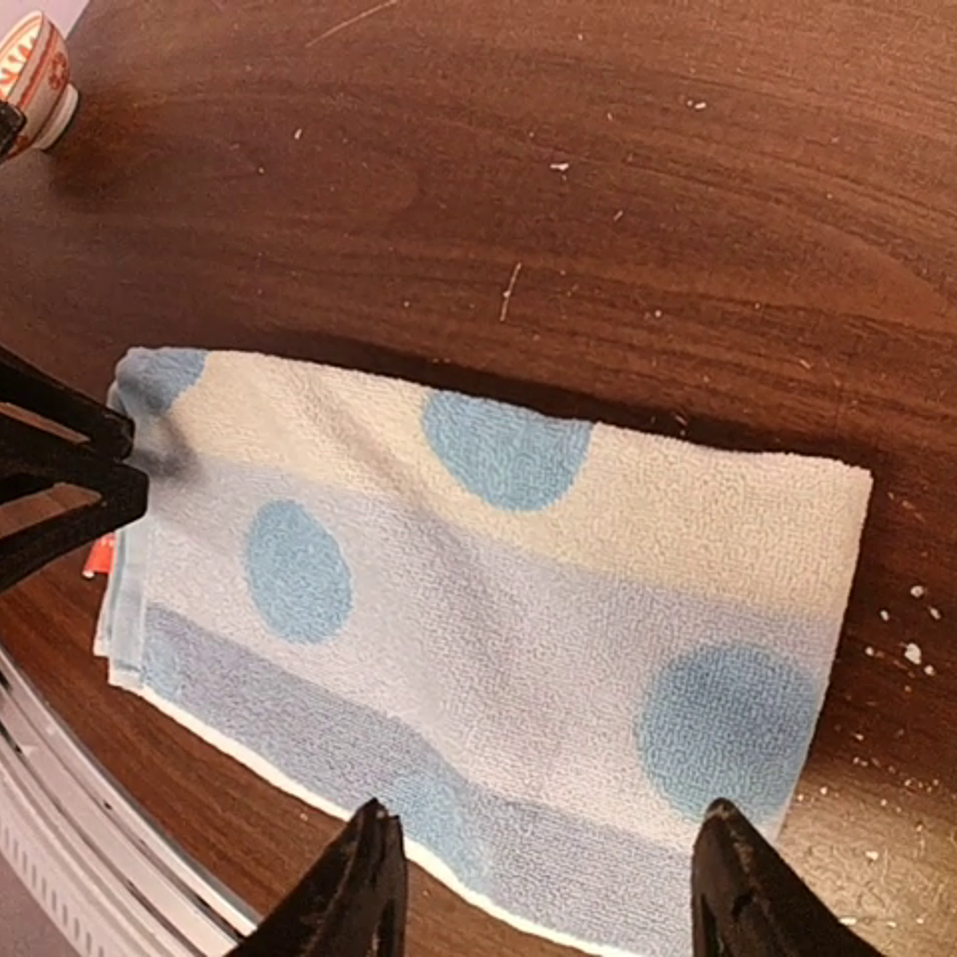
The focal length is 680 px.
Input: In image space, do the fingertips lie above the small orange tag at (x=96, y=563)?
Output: No
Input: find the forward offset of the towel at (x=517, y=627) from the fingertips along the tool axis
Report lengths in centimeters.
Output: Around 7.4 centimeters
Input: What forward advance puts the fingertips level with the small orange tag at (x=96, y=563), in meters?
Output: Around 0.138 meters
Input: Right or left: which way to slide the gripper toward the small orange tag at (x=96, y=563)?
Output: Left
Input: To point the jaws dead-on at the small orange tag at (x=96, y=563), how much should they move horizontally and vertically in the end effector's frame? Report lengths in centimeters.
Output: Left by 18.1 centimeters, down by 4.1 centimeters
